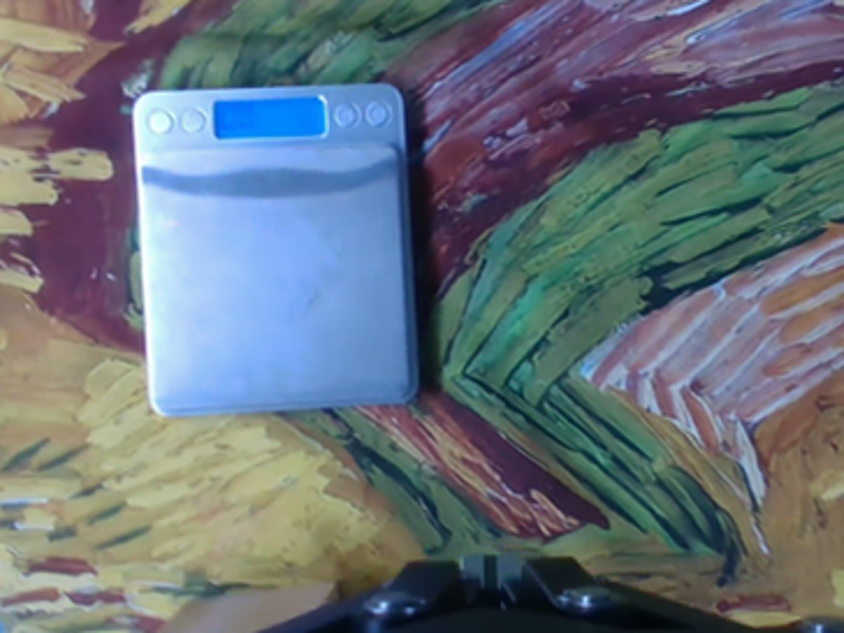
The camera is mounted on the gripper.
**i wonder if the scale is wider than 40 millimetres
Yes or no?**
Yes

**What depth does the camera see the blue display at (millimeters)?**
398 millimetres

**Tell me the distance from the camera to the scale. Answer in millimeters.**
395 millimetres

